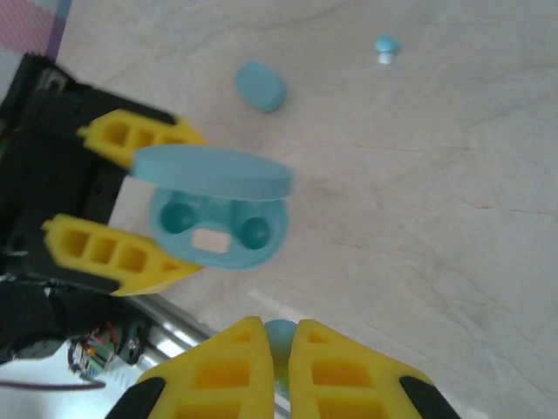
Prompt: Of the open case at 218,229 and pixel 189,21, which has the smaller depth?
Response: Looks like the open case at 218,229.

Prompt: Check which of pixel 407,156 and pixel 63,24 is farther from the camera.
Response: Pixel 63,24.

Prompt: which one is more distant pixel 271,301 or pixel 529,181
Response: The farther one is pixel 271,301.

